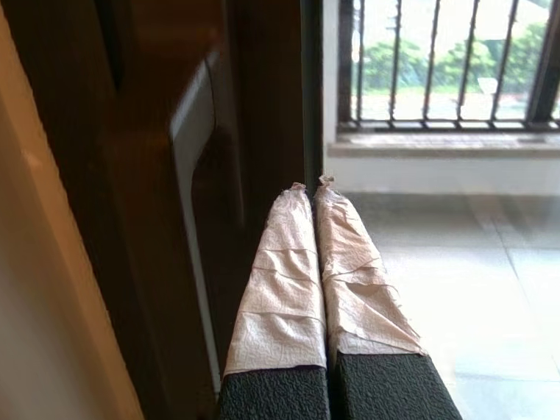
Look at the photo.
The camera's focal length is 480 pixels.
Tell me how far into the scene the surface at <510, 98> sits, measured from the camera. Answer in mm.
1897 millimetres

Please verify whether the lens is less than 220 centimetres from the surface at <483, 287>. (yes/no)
yes

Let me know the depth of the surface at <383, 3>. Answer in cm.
175.5 centimetres

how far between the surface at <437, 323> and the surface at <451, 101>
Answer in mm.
902 millimetres

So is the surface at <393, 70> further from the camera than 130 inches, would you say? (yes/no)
no

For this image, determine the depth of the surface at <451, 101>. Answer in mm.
1929 millimetres

